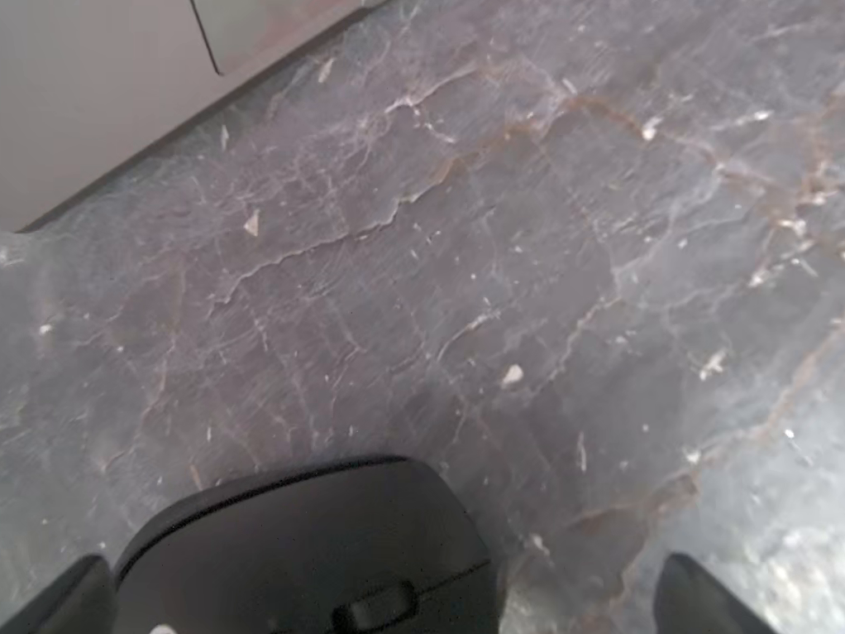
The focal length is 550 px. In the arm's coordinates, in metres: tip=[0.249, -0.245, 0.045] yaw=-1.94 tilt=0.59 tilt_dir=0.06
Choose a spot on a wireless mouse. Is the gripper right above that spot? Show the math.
Wireless mouse: at (307, 627)
Going straight down, the gripper lands at: (403, 546)
Gap right in the image ≈ -0.018 m
Gap up in the image ≈ -0.014 m
Image right, in the arm's axes = (cos(yaw), sin(yaw)) = (cos(-1.94), sin(-1.94)) = (-0.361, -0.933)
Image up, in the arm's axes = (-sin(yaw), cos(yaw)) = (0.933, -0.361)
Move = gap right * image right + gap up * image up = -0.018 * (-0.361, -0.933) + (-0.014) * (0.933, -0.361) = (-0.007, 0.022) m
New position = tip + move = (0.249, -0.245) + (-0.007, 0.022) = (0.242, -0.223) m
Length of the move = sqrt((-0.007)^2 + 0.022^2) = 0.023 m
Lined up (within 0.02 m)? 0.023 >= 0.02, so no
